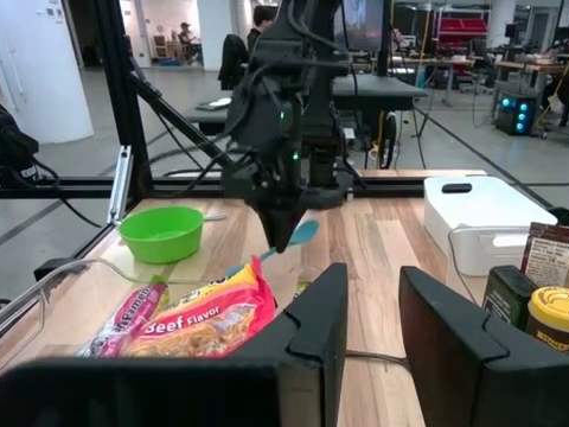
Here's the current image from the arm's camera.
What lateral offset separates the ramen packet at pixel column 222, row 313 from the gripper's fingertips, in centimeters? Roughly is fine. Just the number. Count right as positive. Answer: -10
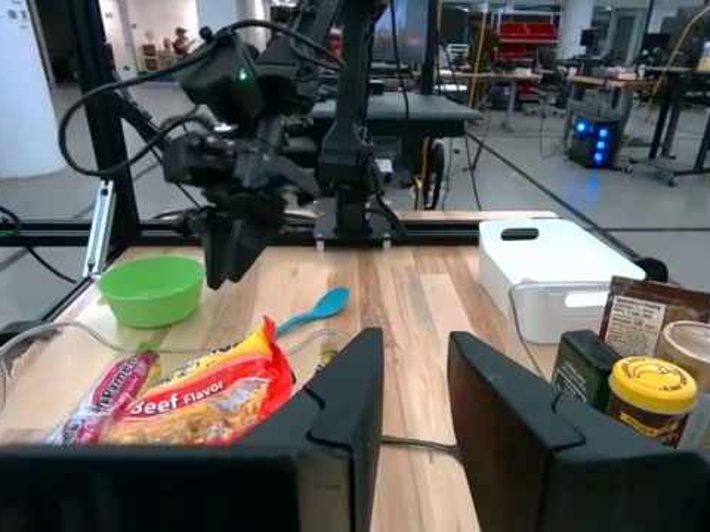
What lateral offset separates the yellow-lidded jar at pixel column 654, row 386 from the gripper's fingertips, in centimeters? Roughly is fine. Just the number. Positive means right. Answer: 17
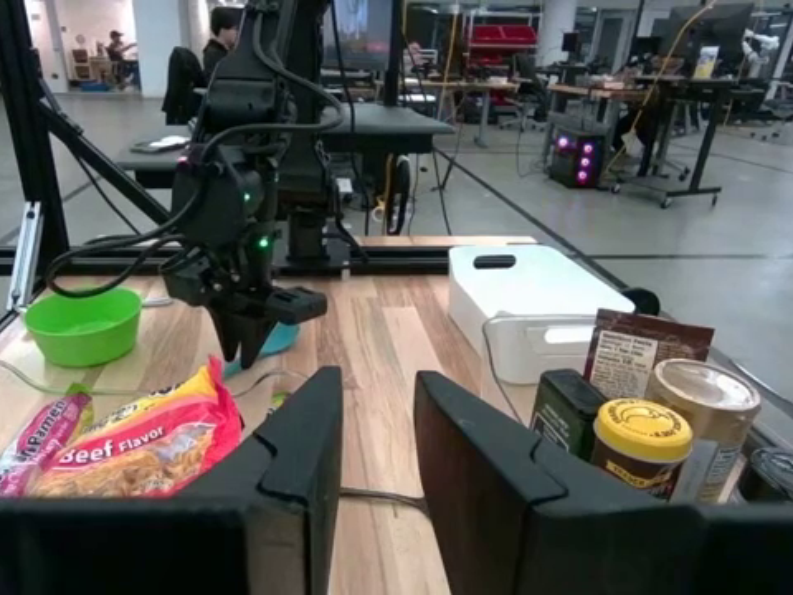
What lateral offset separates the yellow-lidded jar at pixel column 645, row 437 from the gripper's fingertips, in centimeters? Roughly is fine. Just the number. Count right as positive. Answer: 16
